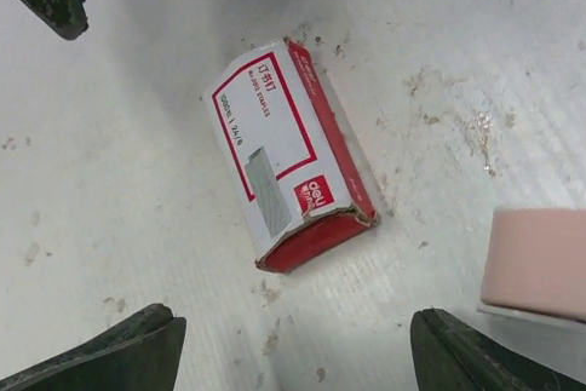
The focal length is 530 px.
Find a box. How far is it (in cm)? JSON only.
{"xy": [303, 195], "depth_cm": 15.5}
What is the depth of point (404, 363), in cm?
15.5
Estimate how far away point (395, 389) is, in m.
0.155
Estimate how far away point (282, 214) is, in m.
0.158
